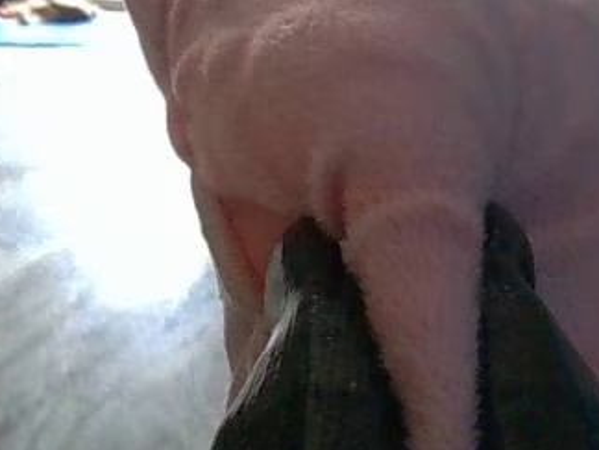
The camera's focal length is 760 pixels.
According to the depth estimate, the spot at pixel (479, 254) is 7.2 cm from the camera.
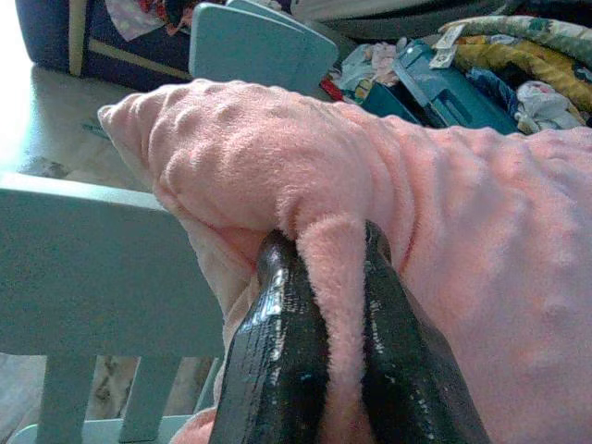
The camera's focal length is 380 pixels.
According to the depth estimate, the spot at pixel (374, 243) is 7.5 cm from the camera.
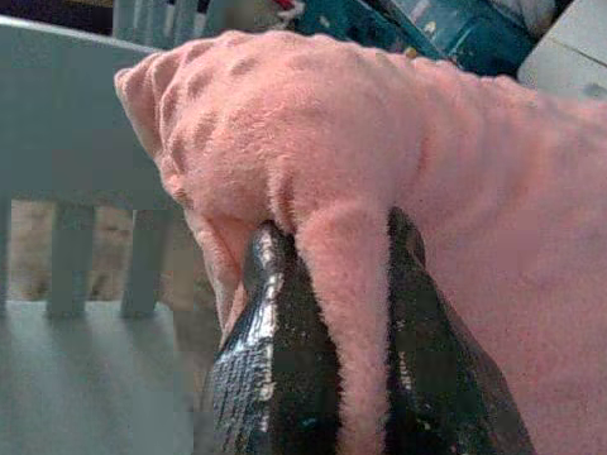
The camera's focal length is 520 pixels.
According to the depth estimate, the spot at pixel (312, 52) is 11.2 cm from the camera.
